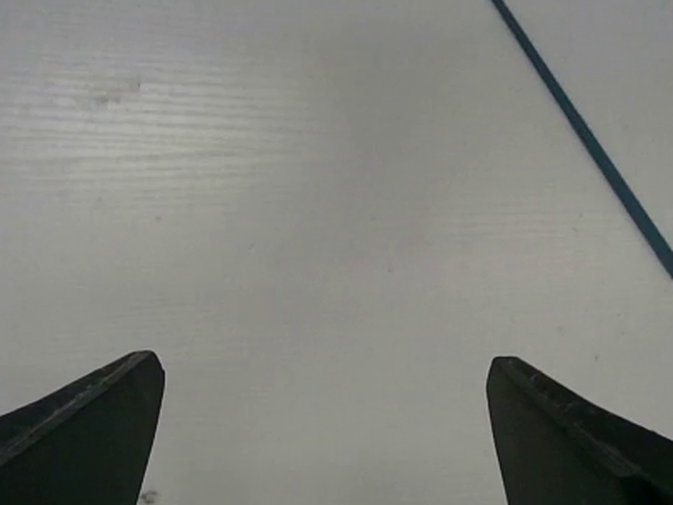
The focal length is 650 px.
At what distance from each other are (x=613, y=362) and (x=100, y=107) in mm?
282

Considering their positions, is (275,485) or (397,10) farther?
(397,10)

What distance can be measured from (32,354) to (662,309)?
0.31m

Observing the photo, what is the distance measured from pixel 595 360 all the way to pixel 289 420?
0.16 meters

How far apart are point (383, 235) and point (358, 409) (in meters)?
0.09

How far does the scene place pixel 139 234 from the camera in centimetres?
30.4

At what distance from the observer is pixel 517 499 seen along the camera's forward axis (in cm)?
12.4

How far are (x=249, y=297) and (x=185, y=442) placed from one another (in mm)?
74

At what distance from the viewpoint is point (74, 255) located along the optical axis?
0.30 m

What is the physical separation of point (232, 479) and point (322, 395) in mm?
57

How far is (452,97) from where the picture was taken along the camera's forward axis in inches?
12.98

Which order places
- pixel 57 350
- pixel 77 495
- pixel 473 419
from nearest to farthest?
pixel 77 495
pixel 57 350
pixel 473 419

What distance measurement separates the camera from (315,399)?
309 millimetres

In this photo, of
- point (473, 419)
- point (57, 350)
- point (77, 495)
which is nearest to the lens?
point (77, 495)

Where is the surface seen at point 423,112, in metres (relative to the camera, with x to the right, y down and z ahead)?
(0.044, -0.069, 0.327)

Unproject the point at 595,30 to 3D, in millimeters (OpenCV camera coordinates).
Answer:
(135, -115, 343)

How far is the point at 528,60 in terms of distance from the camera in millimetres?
337

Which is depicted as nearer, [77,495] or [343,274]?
[77,495]

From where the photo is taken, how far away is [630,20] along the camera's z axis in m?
0.35

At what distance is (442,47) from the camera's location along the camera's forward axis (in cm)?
33.1

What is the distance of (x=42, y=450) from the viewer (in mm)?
92

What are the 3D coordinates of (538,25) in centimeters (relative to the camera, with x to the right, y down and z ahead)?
(10.4, -11.6, 33.9)
